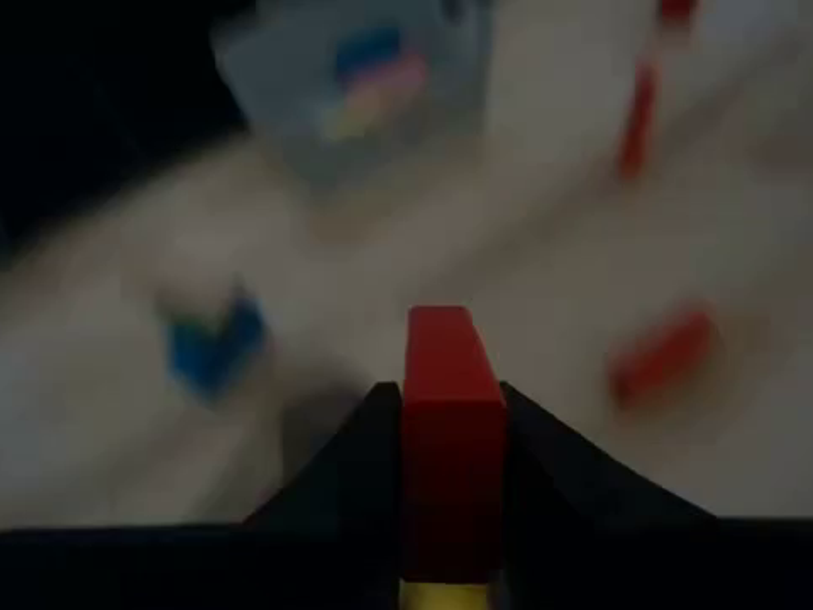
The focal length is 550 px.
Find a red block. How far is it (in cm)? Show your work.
Position in the image: (453, 422)
Edge pixels: (402, 445), (505, 445)
Span in pixels = 505 − 402 = 103 px
True span ≈ 1.5 cm
Distance from the camera = focal length × true span ÷ span in pixels = 550 × 1.5 ÷ 103 = 8.0 cm
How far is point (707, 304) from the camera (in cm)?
33.1
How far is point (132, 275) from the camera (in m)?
0.408
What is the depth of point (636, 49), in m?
0.469
